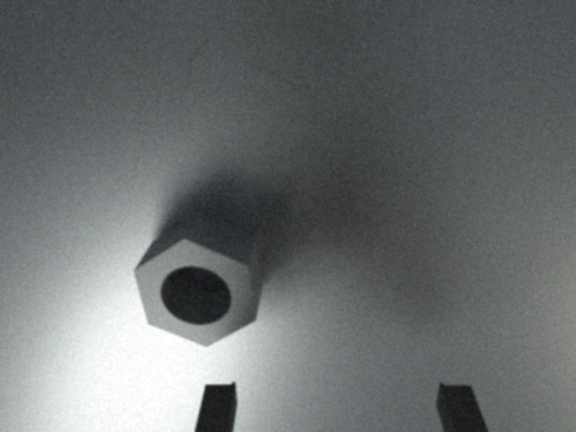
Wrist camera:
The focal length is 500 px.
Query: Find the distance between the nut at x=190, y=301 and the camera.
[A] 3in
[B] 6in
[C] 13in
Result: [B] 6in
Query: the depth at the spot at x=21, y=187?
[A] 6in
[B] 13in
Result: [A] 6in
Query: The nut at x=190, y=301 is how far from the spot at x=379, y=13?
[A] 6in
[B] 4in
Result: [B] 4in
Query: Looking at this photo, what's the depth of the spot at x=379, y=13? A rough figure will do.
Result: 5in
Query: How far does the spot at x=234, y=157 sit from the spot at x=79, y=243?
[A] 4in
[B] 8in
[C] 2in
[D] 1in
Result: [C] 2in
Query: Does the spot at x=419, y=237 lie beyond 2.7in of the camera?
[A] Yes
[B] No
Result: [A] Yes
